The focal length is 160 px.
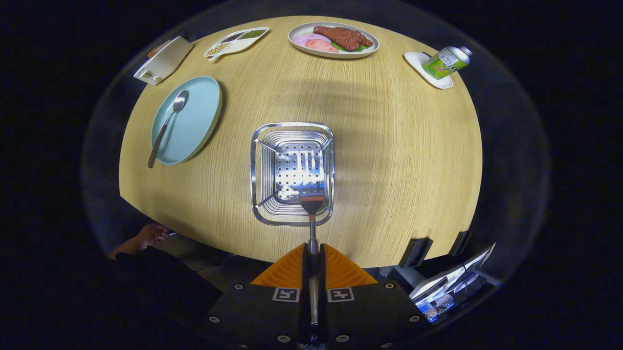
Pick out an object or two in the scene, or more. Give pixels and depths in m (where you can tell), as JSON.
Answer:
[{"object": "table", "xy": [399, 159], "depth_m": 0.236}, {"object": "pale blue plate", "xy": [198, 116], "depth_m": 0.231}, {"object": "white saucer", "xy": [413, 59]}, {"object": "spoon", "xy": [160, 140]}, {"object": "green can", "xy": [446, 61]}, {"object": "wire cutlery holder", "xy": [257, 164]}]

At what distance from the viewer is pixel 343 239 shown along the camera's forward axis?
24.9 cm

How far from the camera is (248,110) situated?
9.40 inches

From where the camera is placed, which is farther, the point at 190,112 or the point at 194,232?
the point at 194,232

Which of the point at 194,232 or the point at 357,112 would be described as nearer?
the point at 357,112

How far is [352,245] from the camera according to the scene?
0.25 meters

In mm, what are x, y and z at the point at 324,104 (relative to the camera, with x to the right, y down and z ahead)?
(20, -130, 236)

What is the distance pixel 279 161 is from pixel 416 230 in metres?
0.29

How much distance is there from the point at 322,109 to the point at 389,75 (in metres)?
0.18

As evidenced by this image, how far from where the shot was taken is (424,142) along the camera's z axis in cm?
23.3

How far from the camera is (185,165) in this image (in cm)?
25.1

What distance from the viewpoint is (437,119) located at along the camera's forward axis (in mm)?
229

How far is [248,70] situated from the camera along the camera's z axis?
0.772 feet

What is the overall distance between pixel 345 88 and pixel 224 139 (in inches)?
9.09

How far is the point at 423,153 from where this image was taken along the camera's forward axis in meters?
0.23

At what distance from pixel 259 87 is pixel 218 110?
8.7 centimetres

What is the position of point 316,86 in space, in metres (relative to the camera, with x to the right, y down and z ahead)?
(0.007, -0.173, 0.235)
